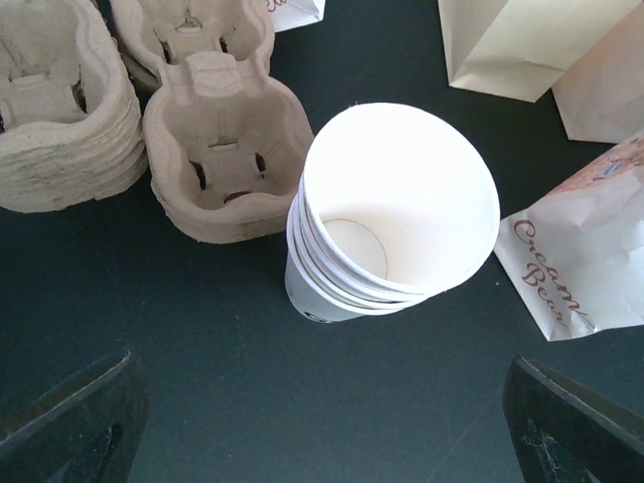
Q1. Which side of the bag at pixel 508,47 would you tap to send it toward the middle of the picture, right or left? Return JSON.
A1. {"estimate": "right"}

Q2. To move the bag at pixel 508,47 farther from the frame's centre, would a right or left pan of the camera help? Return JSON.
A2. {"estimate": "left"}

